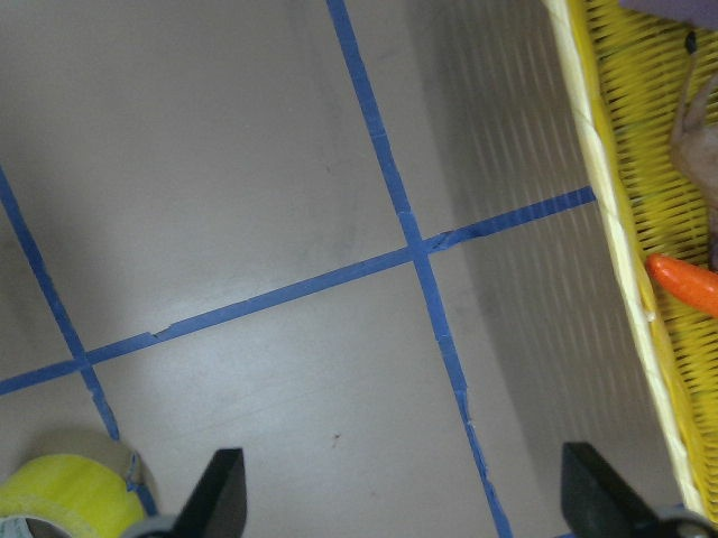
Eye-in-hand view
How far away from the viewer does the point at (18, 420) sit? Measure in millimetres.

372 mm.

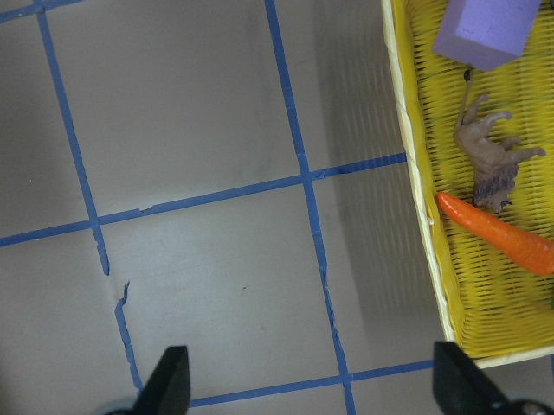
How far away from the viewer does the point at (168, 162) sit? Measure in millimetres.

434 mm.

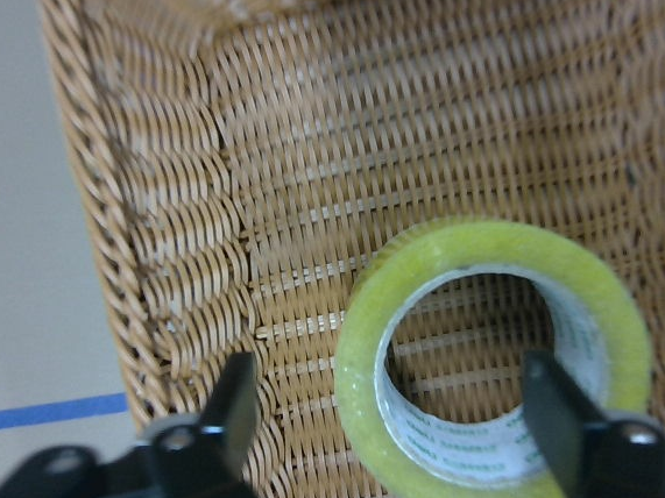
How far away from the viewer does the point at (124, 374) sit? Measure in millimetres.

189 mm.

